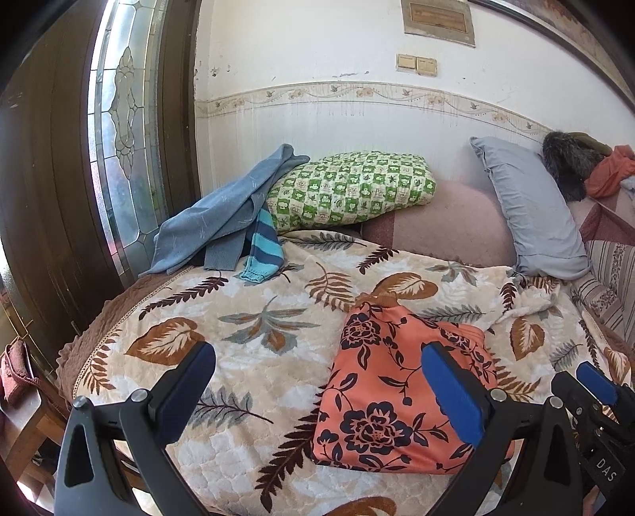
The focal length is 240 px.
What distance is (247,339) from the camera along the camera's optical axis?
1.258 feet

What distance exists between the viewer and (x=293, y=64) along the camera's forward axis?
786 mm

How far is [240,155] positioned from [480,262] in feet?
3.755

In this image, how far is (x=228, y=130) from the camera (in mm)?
1015

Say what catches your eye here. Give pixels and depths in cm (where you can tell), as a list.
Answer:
- green checked pillow (349, 190): 65.3 cm
- striped sleeve (266, 248): 62.1 cm
- glass door (127, 131)
- pink cushion (444, 222): 67.9 cm
- leaf-print blanket (254, 318): 43.2 cm
- grey pillow (532, 210)

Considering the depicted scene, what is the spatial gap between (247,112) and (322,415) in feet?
3.994

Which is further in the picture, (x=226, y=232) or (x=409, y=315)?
(x=226, y=232)

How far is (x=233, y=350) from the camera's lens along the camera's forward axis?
14.01 inches

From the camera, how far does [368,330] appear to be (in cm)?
33.1

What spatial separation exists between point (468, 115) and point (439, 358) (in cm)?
108.9

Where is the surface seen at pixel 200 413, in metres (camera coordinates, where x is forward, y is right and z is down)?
(0.257, -0.153, 0.186)

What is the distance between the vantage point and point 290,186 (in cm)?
67.6

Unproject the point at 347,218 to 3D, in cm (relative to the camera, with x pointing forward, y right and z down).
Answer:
(68.1, 8.8, -15.6)

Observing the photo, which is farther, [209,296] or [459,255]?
[459,255]

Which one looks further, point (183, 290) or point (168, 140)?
point (168, 140)

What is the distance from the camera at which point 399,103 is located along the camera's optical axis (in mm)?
775

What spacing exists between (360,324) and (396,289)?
224 millimetres

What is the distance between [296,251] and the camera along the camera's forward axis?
0.633 m
